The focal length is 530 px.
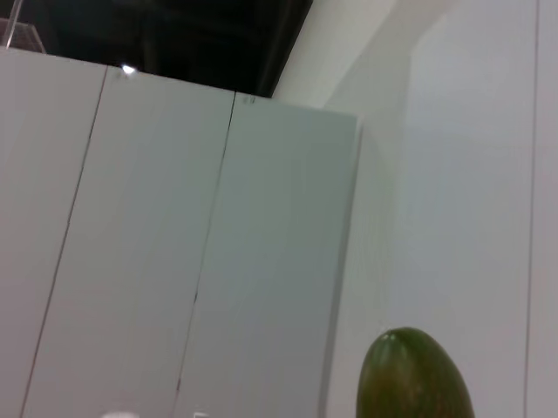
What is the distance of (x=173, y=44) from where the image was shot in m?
3.73

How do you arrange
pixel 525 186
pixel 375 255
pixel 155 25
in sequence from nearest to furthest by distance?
pixel 525 186 → pixel 375 255 → pixel 155 25

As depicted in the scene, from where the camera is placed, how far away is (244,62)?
3.70 meters

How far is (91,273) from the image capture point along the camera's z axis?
1.17 meters

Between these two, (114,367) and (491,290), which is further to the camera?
(114,367)

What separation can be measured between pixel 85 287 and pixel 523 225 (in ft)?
3.00

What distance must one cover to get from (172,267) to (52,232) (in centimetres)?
27.1

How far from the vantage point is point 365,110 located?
4.047 feet

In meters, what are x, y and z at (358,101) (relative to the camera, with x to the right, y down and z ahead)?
(0.181, -0.271, 1.301)

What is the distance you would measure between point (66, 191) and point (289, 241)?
0.52 m

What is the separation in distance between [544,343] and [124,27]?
12.122 feet

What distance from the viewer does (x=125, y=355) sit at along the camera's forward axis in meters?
1.14

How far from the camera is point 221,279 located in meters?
1.20

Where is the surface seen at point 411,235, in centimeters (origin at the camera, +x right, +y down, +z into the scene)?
(20.6, 4.0, 86.6)

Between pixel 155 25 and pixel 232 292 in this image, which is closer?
pixel 232 292

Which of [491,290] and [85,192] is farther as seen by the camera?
[85,192]

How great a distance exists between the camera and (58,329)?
1130 mm

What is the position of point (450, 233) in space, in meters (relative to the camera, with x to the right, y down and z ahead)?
(0.231, 0.032, 0.740)

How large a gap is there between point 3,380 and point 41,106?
24.17 inches

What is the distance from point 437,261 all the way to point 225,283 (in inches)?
22.32

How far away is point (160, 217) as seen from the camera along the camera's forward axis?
121.7 centimetres

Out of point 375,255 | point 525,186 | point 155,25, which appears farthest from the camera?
point 155,25

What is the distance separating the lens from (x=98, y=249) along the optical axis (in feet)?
3.87
